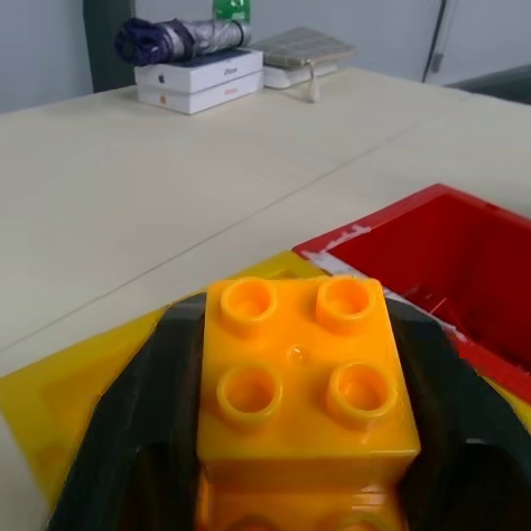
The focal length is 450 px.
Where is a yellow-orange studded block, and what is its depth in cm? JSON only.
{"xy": [305, 406], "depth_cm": 6.7}
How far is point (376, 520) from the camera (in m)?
0.065
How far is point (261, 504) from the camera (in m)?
0.068
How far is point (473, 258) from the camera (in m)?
0.235
